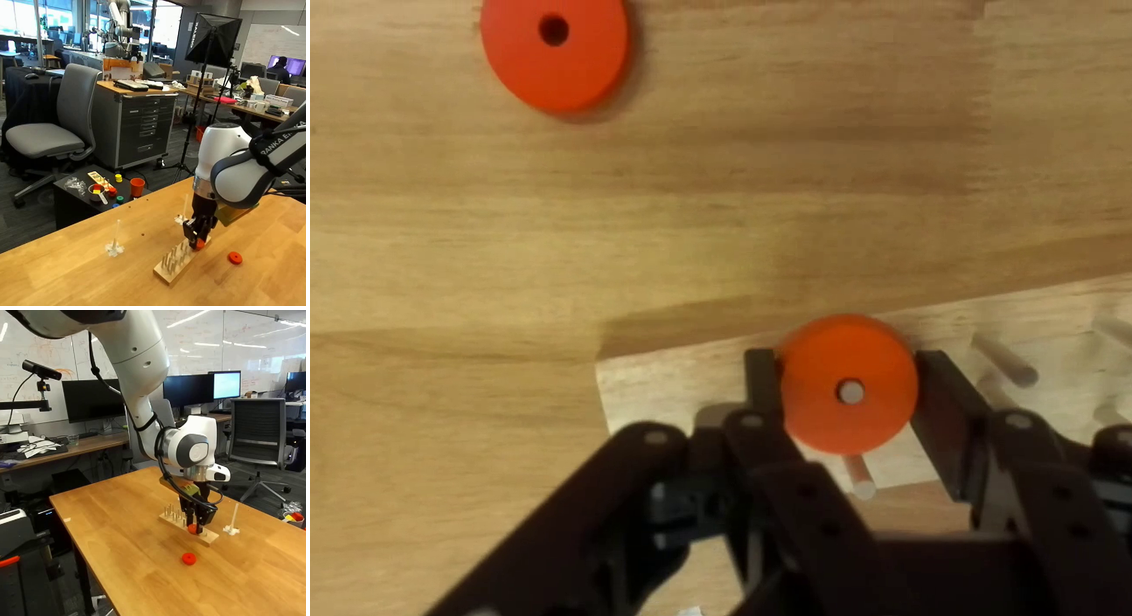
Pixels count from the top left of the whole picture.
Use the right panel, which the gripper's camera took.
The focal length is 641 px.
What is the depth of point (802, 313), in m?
0.185
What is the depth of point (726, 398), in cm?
18.5
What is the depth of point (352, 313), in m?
0.182
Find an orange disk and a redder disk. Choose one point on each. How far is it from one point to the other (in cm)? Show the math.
Orange disk: at (845, 424), depth: about 15.8 cm
Redder disk: at (559, 74), depth: about 15.6 cm
Offset across the image: about 11.1 cm
Depth offset = 15.8 - 15.6 = 0.2 cm
Total distance = sqrt(offset across the image^2 + depth offset^2) = sqrt(11.1^2 + 0.2^2) = 11.1 cm
